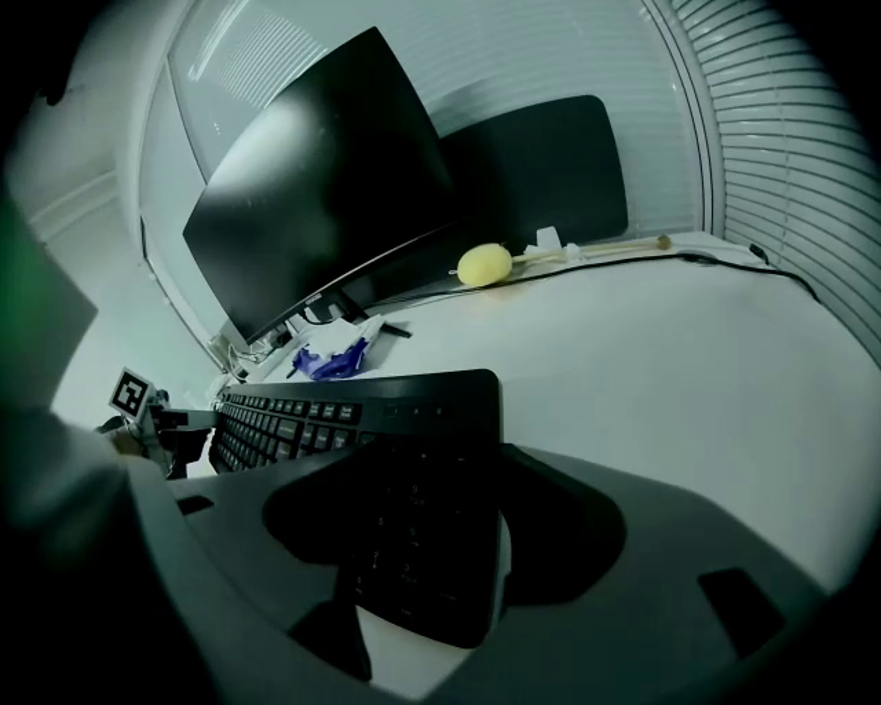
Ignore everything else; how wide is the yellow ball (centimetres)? Around 8 cm
